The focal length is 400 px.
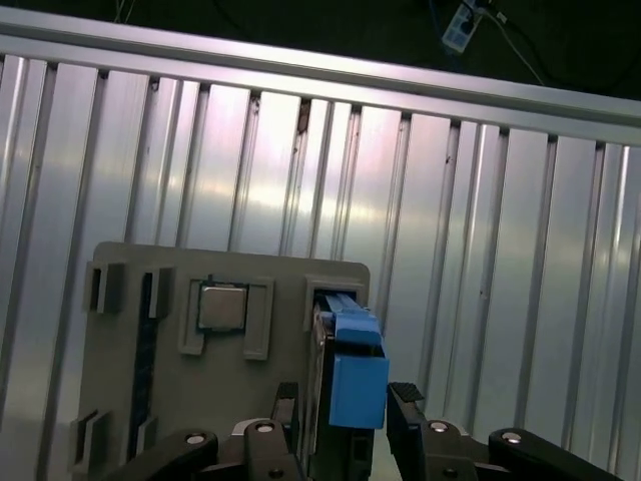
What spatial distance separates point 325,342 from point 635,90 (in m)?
1.49

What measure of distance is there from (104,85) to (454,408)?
0.37 m

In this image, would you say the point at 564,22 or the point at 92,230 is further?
the point at 564,22

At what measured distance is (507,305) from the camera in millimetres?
312

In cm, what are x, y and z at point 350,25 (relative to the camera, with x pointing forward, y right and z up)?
(115.5, 9.1, 64.7)

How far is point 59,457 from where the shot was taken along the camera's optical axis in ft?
0.97

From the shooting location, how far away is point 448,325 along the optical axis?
310 millimetres

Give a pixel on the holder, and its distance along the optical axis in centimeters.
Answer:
(129, 402), 26.6 centimeters

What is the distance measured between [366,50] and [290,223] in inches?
40.33

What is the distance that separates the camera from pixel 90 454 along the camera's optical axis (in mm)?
270

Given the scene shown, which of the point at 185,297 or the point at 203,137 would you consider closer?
the point at 185,297

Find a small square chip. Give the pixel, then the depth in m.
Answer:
(222, 307), 0.286 m

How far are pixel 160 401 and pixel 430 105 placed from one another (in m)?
0.31

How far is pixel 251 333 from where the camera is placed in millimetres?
289

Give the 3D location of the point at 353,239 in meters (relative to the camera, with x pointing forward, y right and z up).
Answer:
(0.309, 0.027, 0.005)

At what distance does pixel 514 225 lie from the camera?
0.31 metres

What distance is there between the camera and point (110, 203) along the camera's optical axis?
1.000 ft

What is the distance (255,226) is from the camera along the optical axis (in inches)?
12.09

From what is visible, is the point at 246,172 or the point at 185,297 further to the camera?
the point at 246,172
